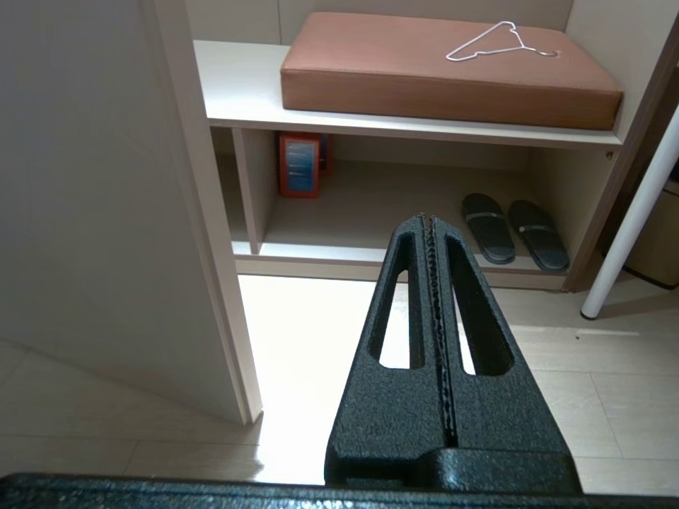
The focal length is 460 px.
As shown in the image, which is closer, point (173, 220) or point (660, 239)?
point (173, 220)

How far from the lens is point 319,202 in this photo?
51.47 inches

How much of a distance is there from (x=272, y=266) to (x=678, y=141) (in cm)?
89.9

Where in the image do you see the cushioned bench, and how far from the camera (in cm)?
(450, 78), 87.3 cm

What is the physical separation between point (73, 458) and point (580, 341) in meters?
1.03

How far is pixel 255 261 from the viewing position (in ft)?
3.82

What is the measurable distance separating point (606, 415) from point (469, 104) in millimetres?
673

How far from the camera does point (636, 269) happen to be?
114.0 cm

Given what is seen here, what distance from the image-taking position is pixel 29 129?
574mm

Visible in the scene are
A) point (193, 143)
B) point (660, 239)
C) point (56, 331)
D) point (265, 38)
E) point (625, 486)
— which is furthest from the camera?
point (265, 38)

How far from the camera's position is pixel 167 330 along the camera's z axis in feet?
2.44

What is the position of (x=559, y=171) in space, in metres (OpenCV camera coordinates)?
(0.575, -0.219, 1.156)

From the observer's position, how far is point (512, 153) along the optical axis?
139.5 centimetres

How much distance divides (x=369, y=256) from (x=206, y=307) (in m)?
0.56

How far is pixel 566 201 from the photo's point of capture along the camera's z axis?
1.10 meters

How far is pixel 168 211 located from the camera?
0.56 m

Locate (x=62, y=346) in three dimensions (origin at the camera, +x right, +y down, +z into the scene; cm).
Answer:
(-53.6, 17.8, 93.8)

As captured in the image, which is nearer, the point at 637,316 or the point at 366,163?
the point at 637,316
